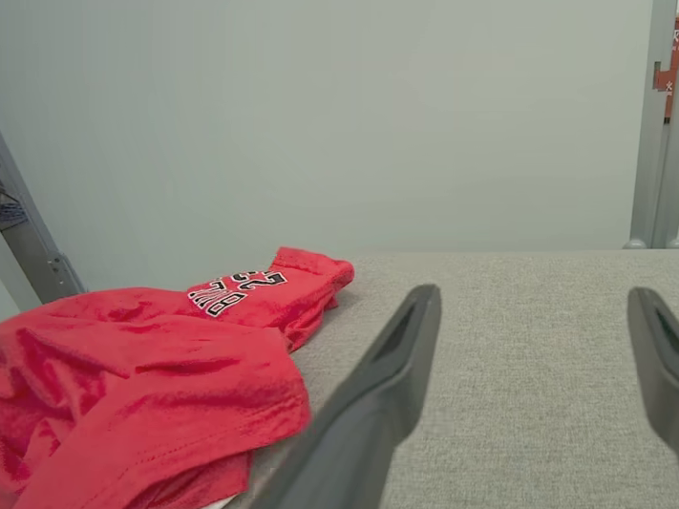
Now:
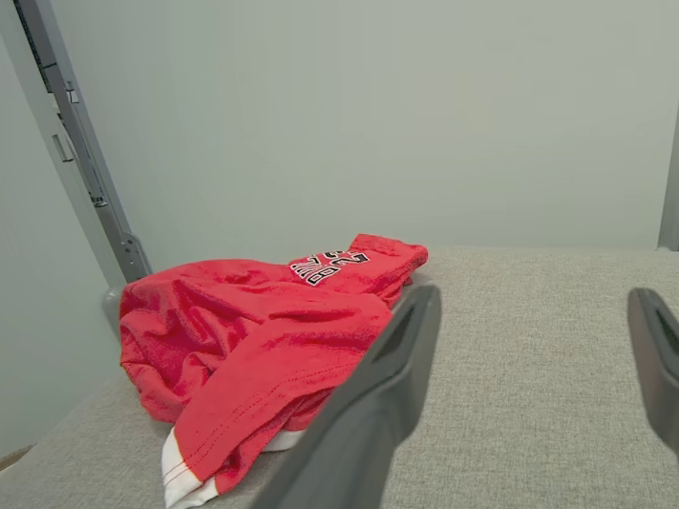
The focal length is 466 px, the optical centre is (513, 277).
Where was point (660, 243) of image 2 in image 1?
[632, 235]
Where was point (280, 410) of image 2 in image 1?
[129, 502]
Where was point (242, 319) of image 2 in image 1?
[104, 373]
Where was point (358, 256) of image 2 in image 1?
[273, 276]
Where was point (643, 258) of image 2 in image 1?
[609, 260]
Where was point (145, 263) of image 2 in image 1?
[76, 282]
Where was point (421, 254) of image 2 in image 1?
[345, 272]
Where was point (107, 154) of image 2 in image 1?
[22, 164]
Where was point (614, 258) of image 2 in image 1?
[575, 262]
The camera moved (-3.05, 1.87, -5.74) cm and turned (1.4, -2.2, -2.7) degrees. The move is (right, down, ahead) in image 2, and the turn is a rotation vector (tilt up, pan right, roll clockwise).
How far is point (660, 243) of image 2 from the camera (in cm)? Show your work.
Same point in image 1: (632, 235)
Lens distortion: small
With the camera's turn undone = (632, 235) rotated by (-1.4, 2.2, 2.7) degrees = (653, 252)
Parallax in y = 252 - 243 = 9 px, too small to triangulate
Depth ≈ 79.1 cm
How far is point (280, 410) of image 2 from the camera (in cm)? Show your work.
Same point in image 1: (129, 502)
Lens distortion: too large to triangulate
Depth ≈ 24.1 cm
